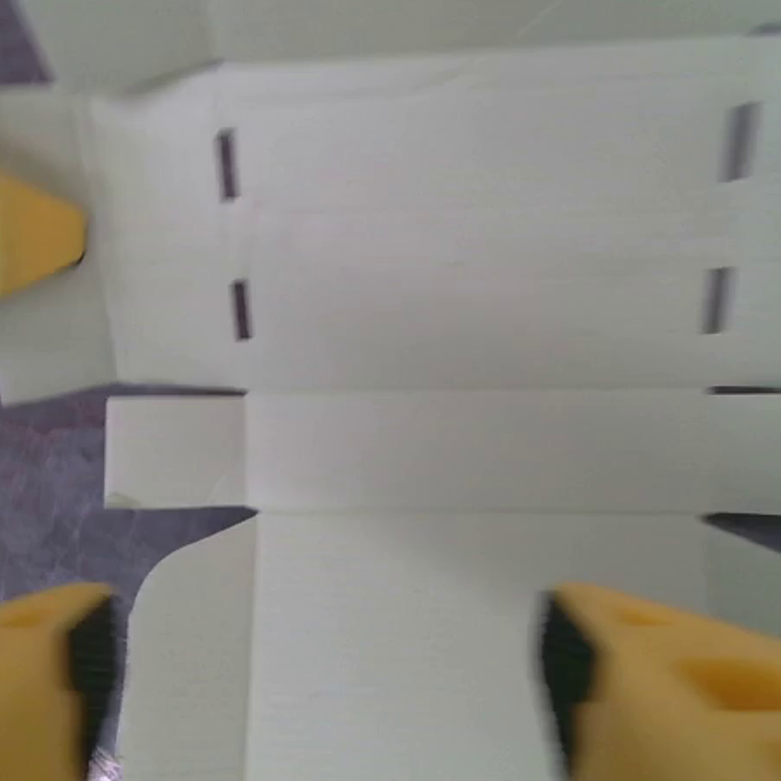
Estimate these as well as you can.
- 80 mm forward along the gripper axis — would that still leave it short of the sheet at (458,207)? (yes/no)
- yes
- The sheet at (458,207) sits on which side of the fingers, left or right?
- right
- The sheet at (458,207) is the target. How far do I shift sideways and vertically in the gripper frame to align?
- right by 38 mm; up by 25 mm
